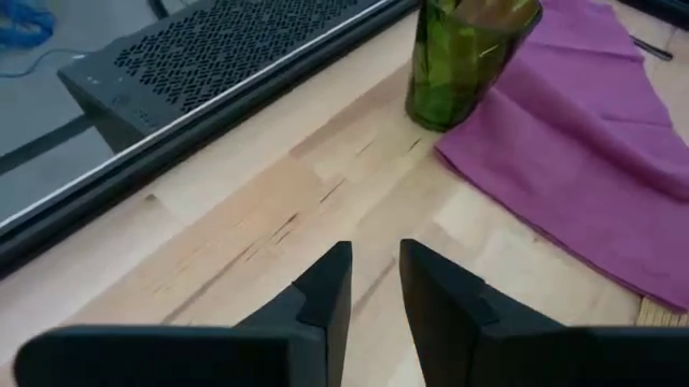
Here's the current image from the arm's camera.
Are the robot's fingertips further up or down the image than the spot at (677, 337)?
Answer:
up
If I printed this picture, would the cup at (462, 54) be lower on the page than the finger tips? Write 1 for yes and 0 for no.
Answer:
0
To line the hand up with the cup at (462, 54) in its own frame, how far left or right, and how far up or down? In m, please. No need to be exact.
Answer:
0.07 m right and 0.07 m up
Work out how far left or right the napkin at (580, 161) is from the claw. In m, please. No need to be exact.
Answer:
0.21 m right
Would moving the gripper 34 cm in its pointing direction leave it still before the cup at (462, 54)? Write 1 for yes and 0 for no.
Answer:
0
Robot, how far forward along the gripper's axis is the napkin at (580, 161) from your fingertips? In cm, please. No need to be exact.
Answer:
22 cm
